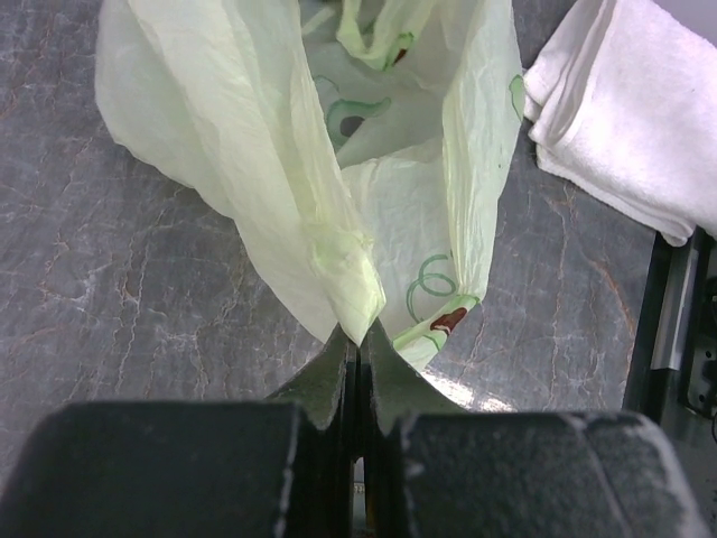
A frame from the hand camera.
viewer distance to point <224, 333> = 30cm.
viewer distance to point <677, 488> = 3cm.
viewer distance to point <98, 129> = 31cm.
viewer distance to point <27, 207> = 28cm.
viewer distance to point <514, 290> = 36cm.
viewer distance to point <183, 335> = 29cm.
